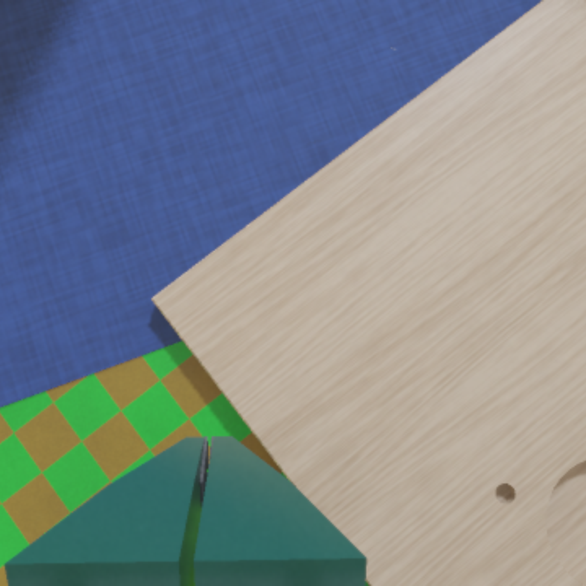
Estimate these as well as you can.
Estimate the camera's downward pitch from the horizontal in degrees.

80°

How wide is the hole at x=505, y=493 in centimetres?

0.5 centimetres

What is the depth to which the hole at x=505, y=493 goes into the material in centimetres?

0.4 centimetres

